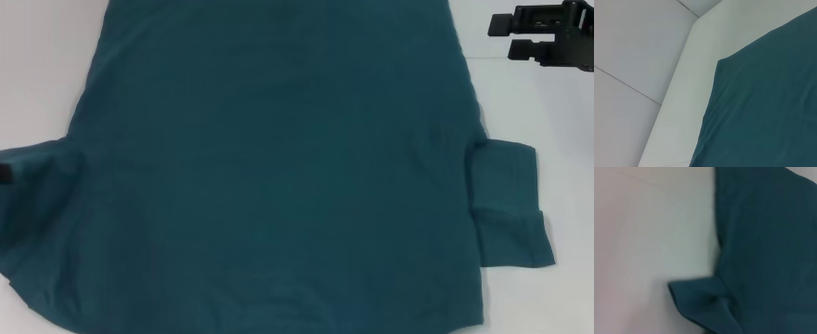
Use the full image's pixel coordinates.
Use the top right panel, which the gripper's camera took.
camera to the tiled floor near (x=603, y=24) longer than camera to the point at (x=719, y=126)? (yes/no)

yes

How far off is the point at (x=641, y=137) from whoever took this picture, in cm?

98.9 centimeters

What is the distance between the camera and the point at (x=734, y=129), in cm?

63.8 centimeters

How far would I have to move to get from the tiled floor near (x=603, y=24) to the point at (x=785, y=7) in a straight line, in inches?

21.4 inches

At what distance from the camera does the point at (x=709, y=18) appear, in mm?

1115 millimeters

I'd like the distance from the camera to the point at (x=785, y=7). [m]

0.746 meters

